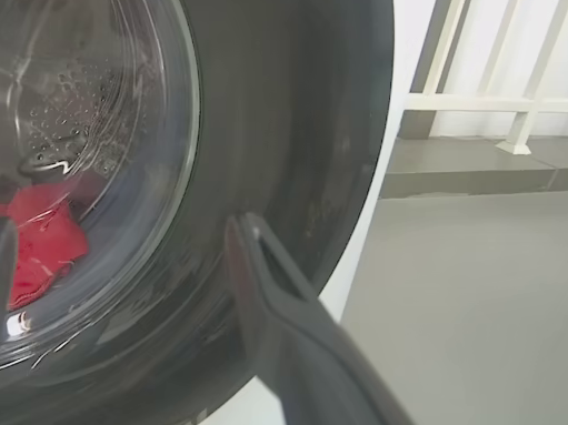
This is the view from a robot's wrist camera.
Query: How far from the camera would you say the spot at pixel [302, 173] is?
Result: Relative to the camera, the spot at pixel [302, 173] sits at a depth of 0.301 m.
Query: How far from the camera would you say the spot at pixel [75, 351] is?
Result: Relative to the camera, the spot at pixel [75, 351] sits at a depth of 0.325 m.
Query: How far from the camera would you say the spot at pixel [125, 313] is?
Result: Relative to the camera, the spot at pixel [125, 313] sits at a depth of 0.328 m.
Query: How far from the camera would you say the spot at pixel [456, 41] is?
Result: Relative to the camera, the spot at pixel [456, 41] sits at a depth of 1.374 m.
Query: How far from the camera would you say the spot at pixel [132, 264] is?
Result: Relative to the camera, the spot at pixel [132, 264] sits at a depth of 0.332 m.
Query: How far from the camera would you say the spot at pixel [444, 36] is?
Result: Relative to the camera, the spot at pixel [444, 36] sits at a depth of 1.339 m.
